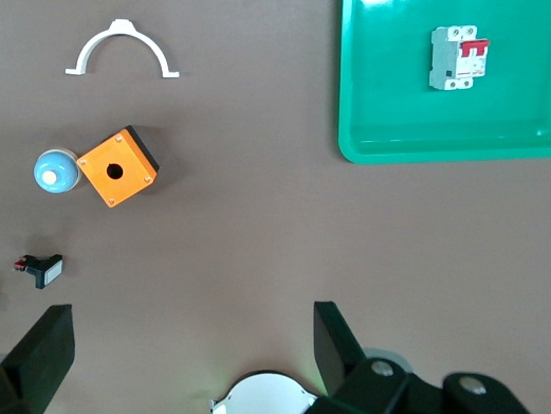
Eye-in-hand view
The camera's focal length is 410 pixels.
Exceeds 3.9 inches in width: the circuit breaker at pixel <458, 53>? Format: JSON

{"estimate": false}

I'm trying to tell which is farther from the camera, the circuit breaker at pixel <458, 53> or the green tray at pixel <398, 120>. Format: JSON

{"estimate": "green tray"}

